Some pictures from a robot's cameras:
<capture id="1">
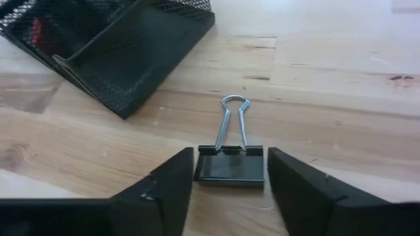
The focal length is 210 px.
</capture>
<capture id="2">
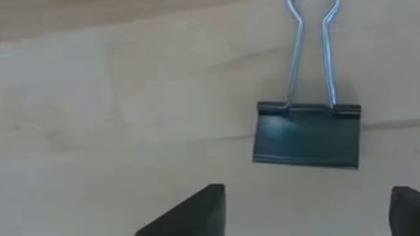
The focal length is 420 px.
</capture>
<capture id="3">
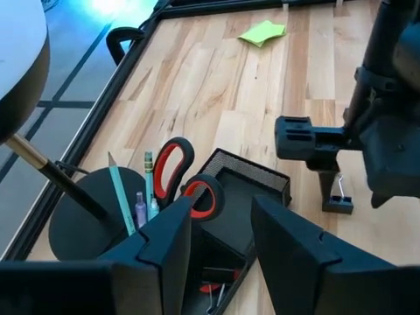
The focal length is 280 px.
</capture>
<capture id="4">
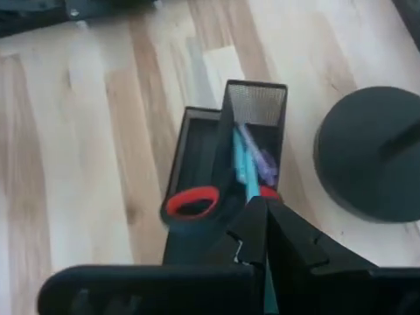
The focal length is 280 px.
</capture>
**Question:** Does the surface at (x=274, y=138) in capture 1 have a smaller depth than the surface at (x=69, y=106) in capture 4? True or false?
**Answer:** True.

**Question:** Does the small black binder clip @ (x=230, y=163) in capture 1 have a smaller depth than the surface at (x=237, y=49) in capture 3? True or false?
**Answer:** True.

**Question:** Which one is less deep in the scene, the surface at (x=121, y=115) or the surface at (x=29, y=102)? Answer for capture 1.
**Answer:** The surface at (x=121, y=115).

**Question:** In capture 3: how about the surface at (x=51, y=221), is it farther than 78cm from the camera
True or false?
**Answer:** False.

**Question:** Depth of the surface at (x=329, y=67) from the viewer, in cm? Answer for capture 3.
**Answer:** 49.6cm.

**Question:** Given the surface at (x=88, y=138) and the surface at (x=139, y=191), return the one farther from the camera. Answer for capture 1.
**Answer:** The surface at (x=88, y=138).

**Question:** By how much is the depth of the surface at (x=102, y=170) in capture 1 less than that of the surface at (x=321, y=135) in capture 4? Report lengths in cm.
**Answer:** 17.4cm.

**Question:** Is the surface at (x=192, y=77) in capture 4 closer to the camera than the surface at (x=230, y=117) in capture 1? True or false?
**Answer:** False.

